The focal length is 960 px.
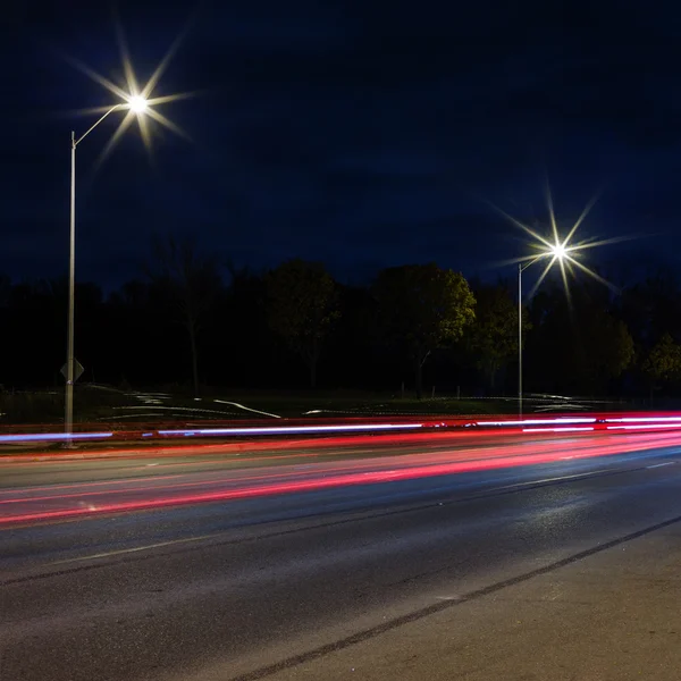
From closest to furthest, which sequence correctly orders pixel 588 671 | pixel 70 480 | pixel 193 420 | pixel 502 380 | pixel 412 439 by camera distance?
pixel 588 671 < pixel 70 480 < pixel 412 439 < pixel 193 420 < pixel 502 380

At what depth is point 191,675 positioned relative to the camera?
233 inches

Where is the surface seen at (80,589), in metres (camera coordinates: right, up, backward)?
(-2.29, -2.19, -8.43)

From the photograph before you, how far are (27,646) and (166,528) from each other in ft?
17.9

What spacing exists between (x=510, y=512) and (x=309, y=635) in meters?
7.37

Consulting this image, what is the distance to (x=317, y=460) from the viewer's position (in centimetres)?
2355

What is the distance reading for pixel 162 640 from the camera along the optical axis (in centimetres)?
672

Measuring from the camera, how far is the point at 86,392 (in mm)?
50250

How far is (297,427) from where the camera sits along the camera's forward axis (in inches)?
1519

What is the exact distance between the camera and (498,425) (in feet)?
144

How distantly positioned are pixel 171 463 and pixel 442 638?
53.7 feet

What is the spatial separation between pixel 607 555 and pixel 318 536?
3.34 metres

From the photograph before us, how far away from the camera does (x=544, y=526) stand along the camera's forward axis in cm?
1244

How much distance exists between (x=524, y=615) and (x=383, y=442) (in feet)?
79.9

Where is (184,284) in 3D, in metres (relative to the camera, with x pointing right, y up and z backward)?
(-11.19, 4.03, -68.75)

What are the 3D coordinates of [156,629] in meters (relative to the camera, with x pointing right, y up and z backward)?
(-1.35, -2.12, -7.04)

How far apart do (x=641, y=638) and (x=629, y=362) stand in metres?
75.2

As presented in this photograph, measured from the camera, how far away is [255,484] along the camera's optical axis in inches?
695

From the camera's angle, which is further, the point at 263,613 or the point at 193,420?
the point at 193,420

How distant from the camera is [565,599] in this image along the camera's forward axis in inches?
320

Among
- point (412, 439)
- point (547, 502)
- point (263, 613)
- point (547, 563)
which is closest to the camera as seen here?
point (263, 613)

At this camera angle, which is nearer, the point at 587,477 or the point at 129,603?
the point at 129,603

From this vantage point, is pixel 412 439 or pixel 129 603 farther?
pixel 412 439
